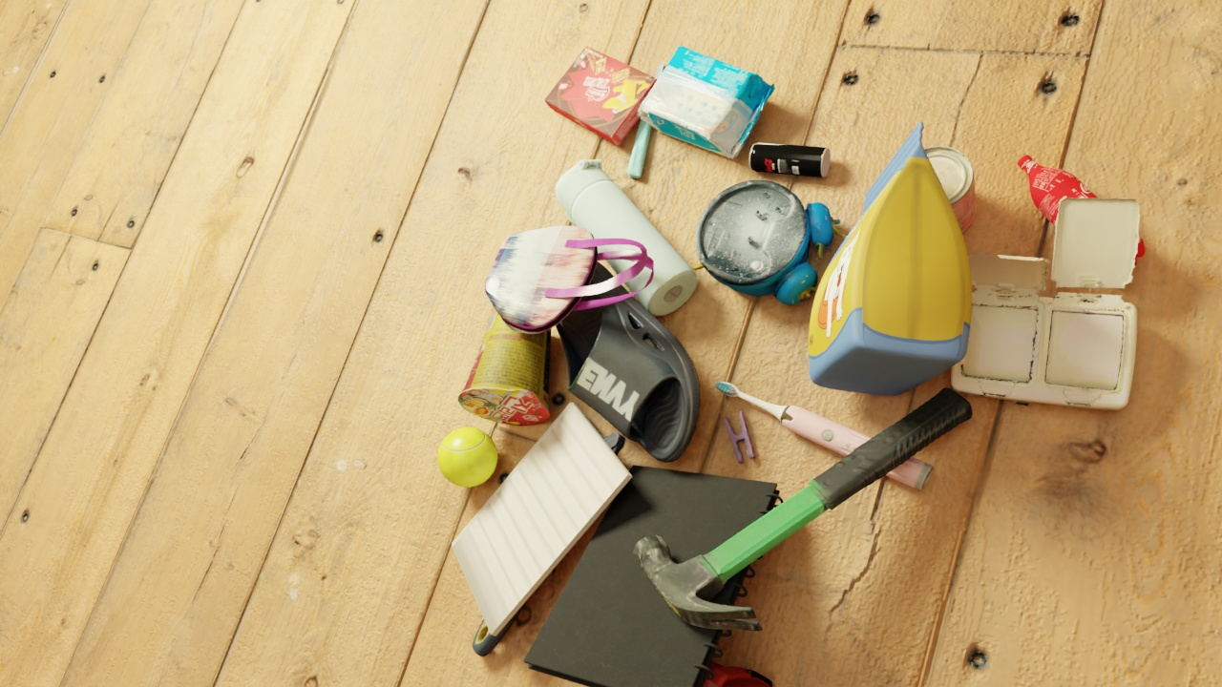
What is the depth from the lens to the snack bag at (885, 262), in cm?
78.4
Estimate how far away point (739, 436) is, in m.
0.87
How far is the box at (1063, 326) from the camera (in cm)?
74.5
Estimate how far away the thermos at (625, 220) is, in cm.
97.4
